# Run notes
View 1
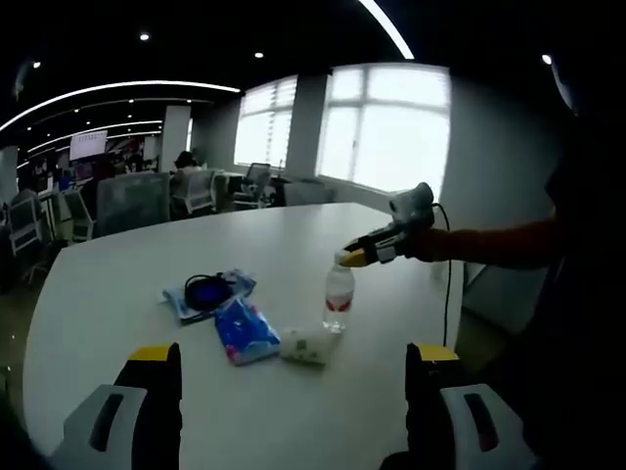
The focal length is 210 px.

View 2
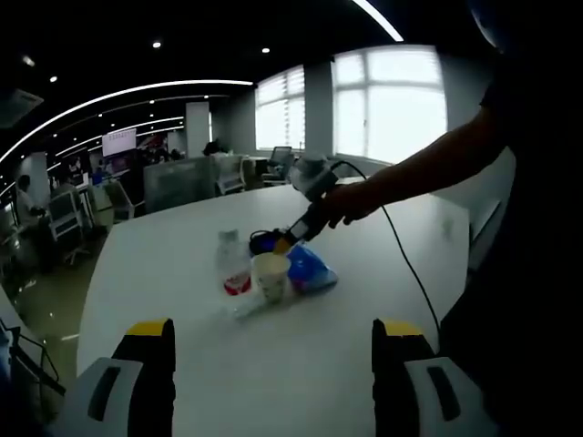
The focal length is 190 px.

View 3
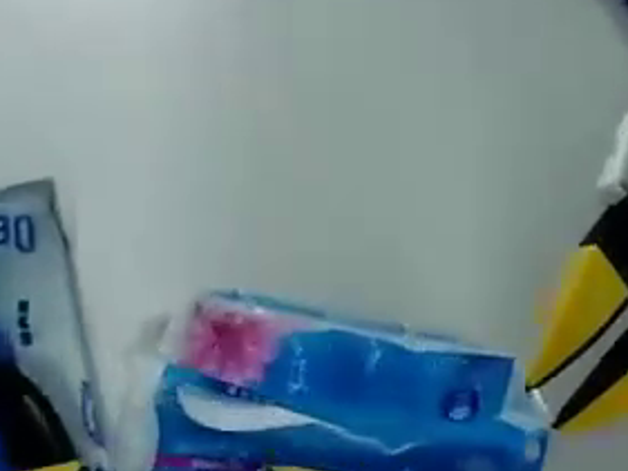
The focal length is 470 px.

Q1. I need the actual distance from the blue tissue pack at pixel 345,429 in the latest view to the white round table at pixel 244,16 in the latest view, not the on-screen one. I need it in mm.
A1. roughly 241 mm

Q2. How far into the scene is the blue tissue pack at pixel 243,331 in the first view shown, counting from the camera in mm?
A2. roughly 358 mm

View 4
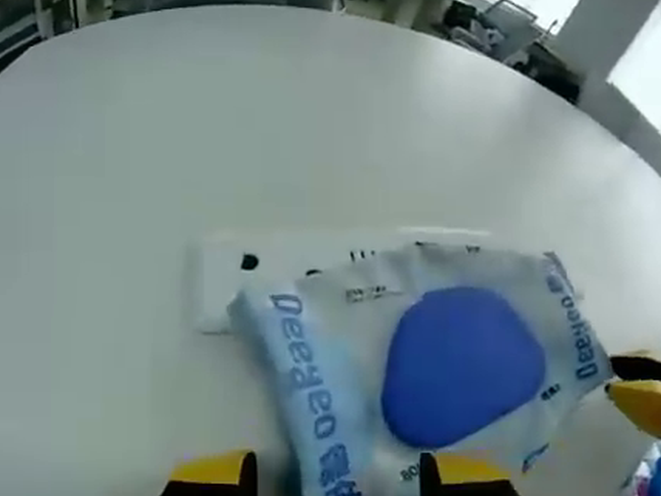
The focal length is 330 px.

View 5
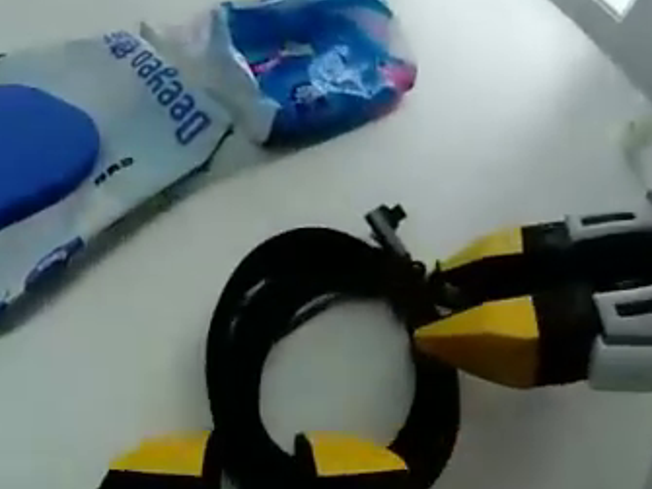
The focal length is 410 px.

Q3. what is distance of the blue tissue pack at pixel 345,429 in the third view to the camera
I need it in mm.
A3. roughly 138 mm

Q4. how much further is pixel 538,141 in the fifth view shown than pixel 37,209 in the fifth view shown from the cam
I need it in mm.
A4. roughly 161 mm

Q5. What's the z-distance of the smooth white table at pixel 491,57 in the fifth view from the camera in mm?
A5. roughly 345 mm

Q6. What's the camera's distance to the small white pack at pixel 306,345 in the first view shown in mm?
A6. roughly 335 mm

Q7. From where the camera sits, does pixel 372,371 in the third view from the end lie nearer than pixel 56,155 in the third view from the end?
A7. yes

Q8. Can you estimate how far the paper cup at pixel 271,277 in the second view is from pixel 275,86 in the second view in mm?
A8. roughly 4234 mm

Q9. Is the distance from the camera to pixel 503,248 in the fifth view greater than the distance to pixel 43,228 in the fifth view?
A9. yes

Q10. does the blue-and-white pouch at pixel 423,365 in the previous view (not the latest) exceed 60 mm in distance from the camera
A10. yes

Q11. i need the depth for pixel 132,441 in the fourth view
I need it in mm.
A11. roughly 111 mm

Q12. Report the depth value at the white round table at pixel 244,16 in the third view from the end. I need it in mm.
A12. roughly 271 mm

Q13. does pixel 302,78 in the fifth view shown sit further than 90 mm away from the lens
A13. yes

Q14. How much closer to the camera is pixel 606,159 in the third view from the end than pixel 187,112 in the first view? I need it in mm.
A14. 3678 mm

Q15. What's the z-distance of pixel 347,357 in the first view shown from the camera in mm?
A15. roughly 347 mm

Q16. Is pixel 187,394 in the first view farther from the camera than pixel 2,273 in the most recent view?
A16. yes

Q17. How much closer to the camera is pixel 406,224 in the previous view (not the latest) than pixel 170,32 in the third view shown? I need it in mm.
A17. 57 mm

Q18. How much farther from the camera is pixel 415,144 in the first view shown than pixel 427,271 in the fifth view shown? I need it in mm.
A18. 1536 mm

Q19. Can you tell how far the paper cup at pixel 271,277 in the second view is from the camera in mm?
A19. roughly 348 mm

